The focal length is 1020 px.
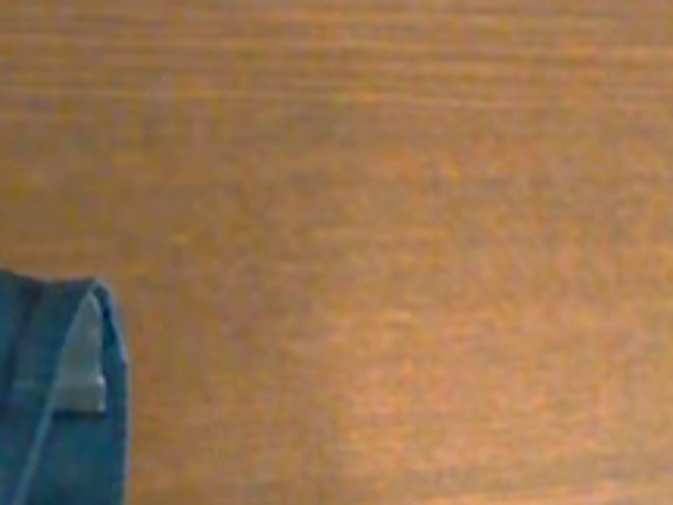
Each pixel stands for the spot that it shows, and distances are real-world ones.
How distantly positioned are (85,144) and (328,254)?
3.62 inches

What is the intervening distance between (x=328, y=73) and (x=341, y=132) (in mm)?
22

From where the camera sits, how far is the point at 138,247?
1.169ft

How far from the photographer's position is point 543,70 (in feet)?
1.21

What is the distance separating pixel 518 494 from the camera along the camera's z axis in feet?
1.13

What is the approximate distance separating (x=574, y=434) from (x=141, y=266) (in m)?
0.16

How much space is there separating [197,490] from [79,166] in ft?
0.39

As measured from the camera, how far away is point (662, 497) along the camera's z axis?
0.34 meters

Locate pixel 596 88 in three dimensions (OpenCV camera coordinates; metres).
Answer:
(0.095, -0.059, 0.369)

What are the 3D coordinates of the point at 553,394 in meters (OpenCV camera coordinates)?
(0.077, 0.050, 0.350)

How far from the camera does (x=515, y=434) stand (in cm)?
34.8

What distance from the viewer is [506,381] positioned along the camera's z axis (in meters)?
0.35

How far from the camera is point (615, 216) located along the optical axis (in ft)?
1.19

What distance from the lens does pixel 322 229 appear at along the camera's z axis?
35.9 centimetres

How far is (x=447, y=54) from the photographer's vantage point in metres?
0.37

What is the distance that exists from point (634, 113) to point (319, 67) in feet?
0.38

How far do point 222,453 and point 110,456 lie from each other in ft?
0.29

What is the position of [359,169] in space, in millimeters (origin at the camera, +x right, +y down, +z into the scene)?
(9, -29, 362)
